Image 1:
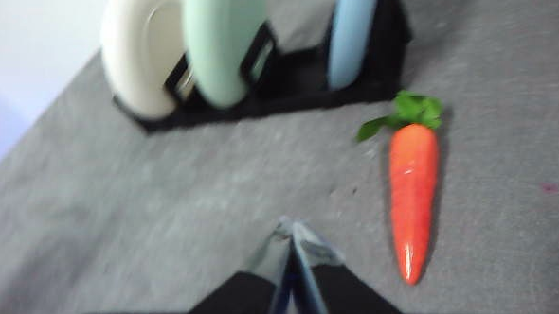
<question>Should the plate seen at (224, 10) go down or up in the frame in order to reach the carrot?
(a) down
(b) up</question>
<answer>a</answer>
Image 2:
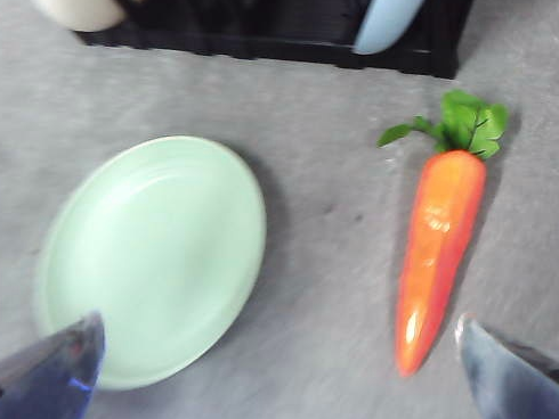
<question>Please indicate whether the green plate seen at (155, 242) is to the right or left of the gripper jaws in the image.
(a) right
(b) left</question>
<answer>b</answer>
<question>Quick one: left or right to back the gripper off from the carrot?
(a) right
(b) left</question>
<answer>b</answer>
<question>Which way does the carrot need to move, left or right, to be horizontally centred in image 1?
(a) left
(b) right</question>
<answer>a</answer>
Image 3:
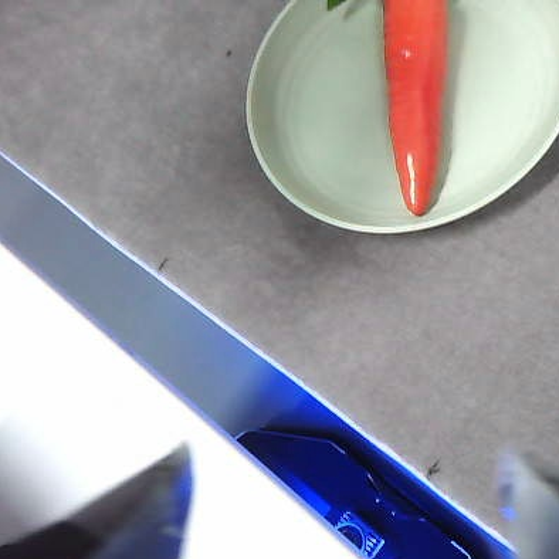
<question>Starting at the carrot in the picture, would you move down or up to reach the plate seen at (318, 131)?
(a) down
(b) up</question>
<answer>a</answer>
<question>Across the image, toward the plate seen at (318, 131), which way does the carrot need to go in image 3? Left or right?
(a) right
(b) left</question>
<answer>b</answer>
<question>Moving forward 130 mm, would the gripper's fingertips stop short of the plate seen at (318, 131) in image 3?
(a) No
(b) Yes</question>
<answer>b</answer>
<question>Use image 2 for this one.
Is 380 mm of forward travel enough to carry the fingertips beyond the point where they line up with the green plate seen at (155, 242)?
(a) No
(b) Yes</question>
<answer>b</answer>
